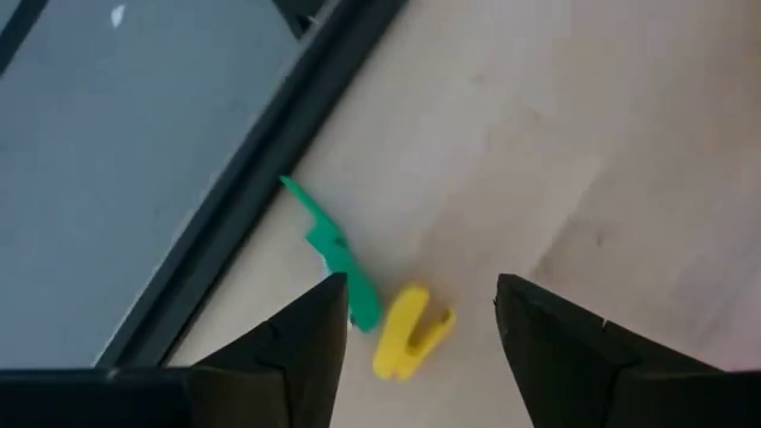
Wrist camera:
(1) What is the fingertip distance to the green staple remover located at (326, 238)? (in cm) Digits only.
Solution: 6.3
